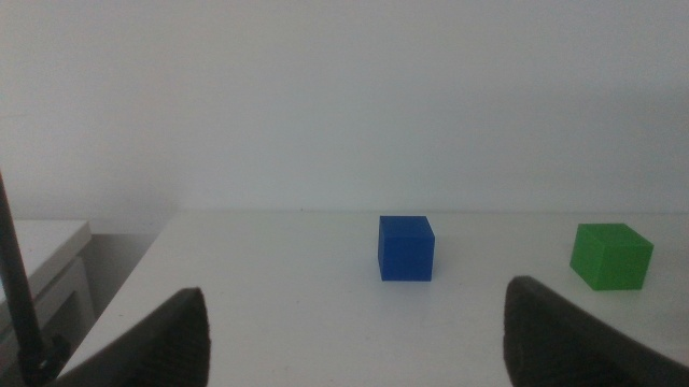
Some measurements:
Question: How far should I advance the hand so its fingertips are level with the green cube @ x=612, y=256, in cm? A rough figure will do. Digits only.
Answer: 31

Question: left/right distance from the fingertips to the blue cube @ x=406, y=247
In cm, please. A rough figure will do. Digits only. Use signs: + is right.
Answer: +6

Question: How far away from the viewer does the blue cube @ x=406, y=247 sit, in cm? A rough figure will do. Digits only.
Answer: 48

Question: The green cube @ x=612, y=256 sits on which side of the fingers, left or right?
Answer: right

